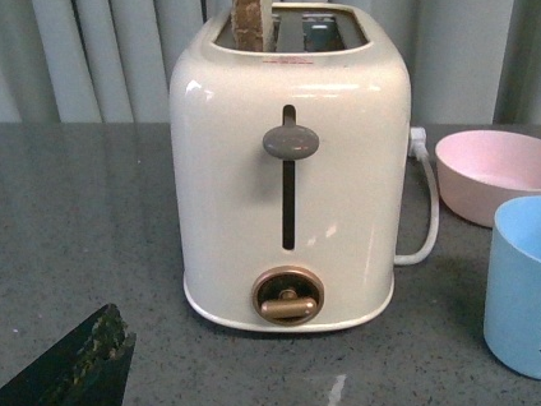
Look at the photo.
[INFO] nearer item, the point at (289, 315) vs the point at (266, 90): the point at (266, 90)
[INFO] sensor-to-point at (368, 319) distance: 11.6 inches
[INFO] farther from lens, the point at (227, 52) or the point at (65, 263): the point at (65, 263)
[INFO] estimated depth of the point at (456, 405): 10.4 inches
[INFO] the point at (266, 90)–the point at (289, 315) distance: 4.6 inches
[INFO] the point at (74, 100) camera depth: 24.3 inches
